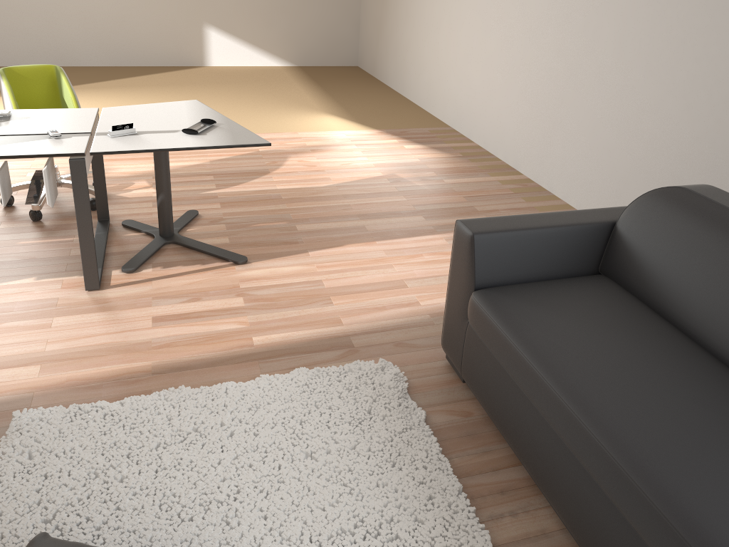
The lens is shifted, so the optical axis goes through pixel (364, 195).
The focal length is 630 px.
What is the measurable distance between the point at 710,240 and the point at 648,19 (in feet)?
6.31

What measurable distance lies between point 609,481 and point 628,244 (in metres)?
1.03

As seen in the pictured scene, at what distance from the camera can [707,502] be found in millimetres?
1427

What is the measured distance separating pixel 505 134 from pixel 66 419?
3.93 m

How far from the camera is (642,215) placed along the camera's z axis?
2372 millimetres

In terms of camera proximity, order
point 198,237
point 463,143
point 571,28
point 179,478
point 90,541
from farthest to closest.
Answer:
point 463,143, point 571,28, point 198,237, point 179,478, point 90,541

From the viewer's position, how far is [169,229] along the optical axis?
11.6 feet

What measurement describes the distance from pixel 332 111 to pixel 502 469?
4.76m

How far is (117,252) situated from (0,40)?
5.56 meters

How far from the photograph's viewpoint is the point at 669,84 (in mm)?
3456

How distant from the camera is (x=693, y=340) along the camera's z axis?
2.03 metres

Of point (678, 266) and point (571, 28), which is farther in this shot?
point (571, 28)

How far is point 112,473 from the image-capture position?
1957mm

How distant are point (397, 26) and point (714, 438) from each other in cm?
632

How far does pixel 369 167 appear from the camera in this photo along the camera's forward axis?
4897 millimetres

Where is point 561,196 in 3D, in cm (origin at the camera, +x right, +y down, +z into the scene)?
(141, 0, 448)

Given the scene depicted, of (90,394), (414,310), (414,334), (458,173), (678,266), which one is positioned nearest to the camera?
(678,266)

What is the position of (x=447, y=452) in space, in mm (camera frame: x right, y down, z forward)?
(287, 886, 2165)

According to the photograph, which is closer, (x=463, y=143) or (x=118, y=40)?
(x=463, y=143)

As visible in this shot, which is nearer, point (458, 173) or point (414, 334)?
point (414, 334)

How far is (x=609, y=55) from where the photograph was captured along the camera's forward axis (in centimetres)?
391

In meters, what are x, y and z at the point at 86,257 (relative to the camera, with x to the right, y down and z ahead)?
(-1.30, 0.29, 2.93)

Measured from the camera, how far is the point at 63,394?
2.33 metres
